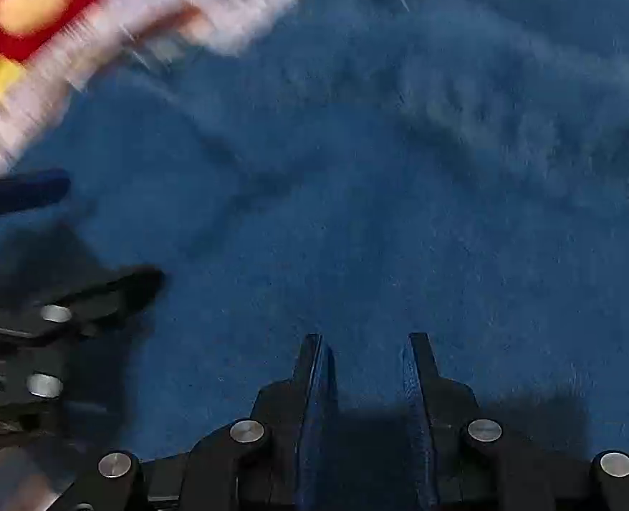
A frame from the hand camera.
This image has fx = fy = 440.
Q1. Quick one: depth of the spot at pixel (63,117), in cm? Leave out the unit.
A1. 25.5

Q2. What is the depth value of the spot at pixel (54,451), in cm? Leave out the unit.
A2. 15.0

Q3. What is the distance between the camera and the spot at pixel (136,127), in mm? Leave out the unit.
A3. 226

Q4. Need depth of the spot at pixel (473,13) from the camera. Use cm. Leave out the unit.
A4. 15.3

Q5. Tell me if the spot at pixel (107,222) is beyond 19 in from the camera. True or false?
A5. False

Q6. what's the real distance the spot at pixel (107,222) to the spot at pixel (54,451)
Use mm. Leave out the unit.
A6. 112

